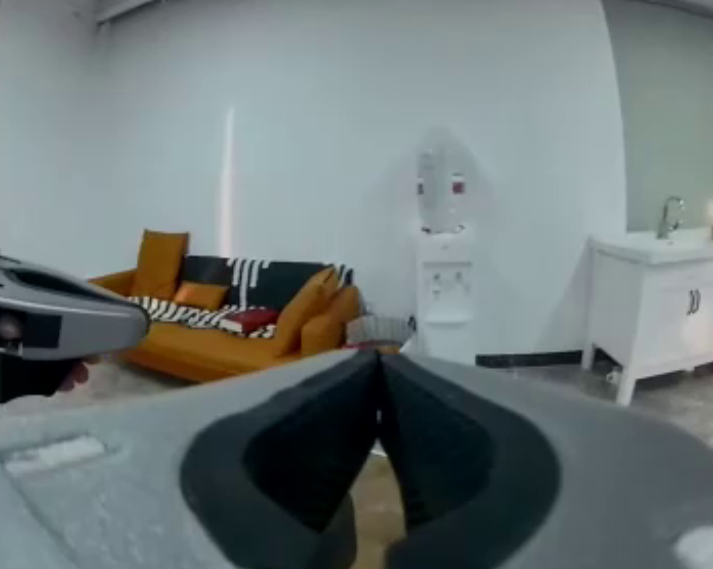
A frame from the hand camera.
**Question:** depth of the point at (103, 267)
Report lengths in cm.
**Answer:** Estimated at 233.9 centimetres.

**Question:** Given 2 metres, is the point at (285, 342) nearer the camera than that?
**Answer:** yep

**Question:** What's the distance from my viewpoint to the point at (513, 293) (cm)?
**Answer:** Roughly 173.1 centimetres from the viewpoint.

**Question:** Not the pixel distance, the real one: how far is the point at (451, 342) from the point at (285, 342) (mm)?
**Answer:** Around 802 millimetres, point to point.

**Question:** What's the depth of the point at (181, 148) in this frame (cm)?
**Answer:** The point at (181, 148) sits about 193.6 centimetres away.

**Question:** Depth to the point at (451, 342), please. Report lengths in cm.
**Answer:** The point at (451, 342) sits about 156.8 centimetres away.

